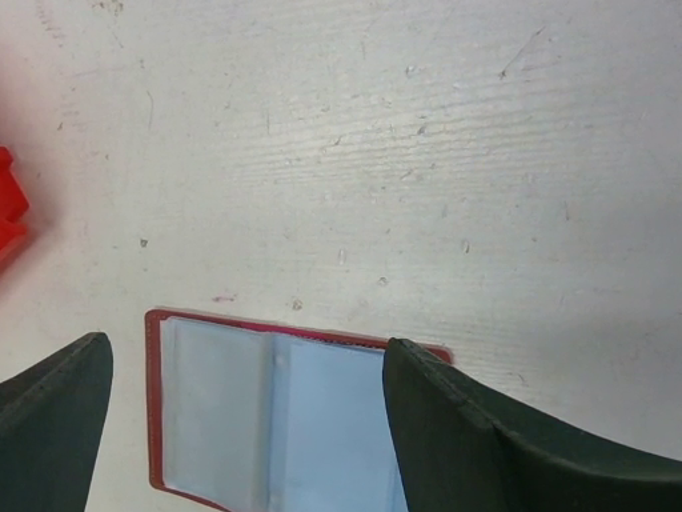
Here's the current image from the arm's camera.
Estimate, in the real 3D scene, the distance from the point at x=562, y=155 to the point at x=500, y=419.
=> Around 6.5 inches
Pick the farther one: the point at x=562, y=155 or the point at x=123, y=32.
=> The point at x=123, y=32
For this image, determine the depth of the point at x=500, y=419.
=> Around 3.7 inches
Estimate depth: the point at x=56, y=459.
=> Around 3.9 inches
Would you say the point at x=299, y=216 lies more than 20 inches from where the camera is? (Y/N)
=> N
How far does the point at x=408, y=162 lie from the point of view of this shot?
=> Around 9.9 inches
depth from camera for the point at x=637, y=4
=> Around 8.7 inches
